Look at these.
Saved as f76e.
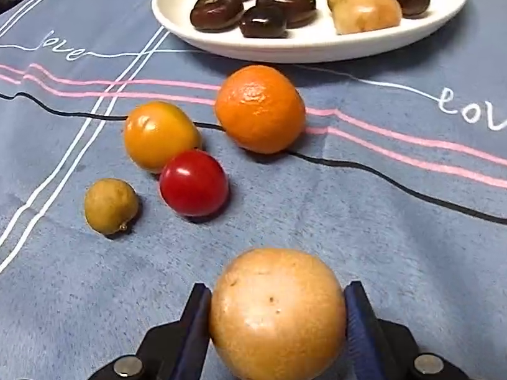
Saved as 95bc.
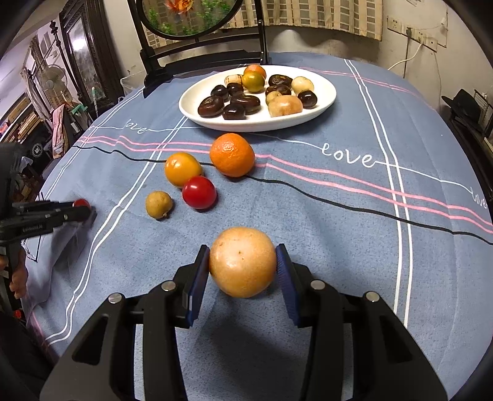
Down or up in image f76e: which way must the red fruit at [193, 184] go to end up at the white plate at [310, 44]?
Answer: up
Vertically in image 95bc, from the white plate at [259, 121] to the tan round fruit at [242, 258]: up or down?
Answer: down
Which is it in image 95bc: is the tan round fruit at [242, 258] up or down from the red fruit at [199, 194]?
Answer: down
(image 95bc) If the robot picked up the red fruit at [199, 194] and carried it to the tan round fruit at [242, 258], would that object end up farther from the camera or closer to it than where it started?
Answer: closer
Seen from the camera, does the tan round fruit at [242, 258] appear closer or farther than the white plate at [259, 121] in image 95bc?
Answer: closer
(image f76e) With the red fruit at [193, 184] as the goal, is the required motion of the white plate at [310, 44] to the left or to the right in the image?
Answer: left
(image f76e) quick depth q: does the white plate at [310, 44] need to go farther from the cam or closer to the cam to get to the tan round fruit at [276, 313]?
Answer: closer
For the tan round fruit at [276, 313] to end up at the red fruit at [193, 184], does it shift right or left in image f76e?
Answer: left
